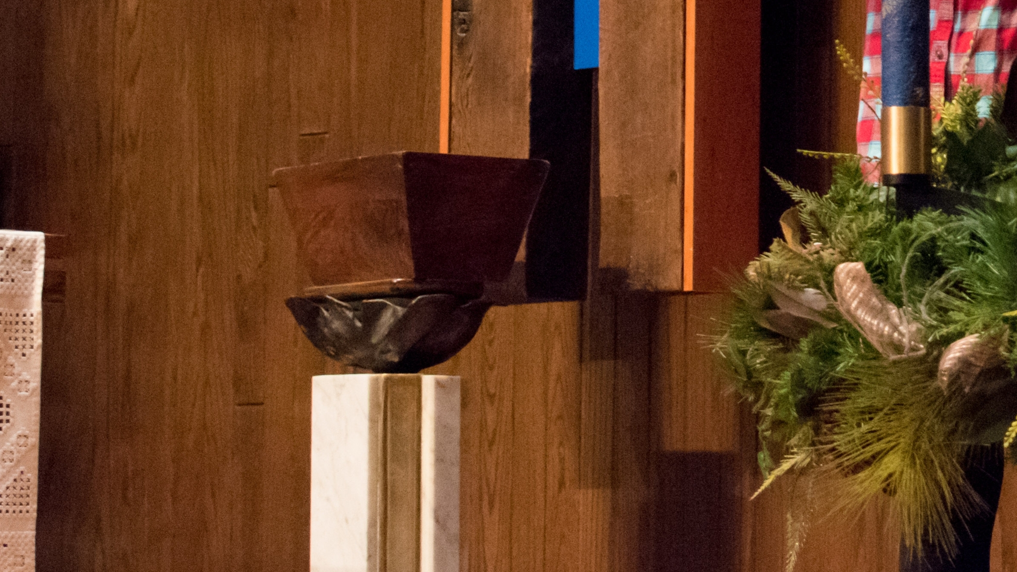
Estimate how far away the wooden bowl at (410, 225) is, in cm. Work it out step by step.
Endpoints: (272, 181), (548, 172)
Real span ≈ 30.9 cm
Apparent span = sqrt((548 - 272)^2 + (181 - 172)^2) = 276 px
Focal length ≈ 9940 px
Distance from the camera = focal length * real span / apparent span = 9940 * 30.9 / 276 = 1112.8 cm
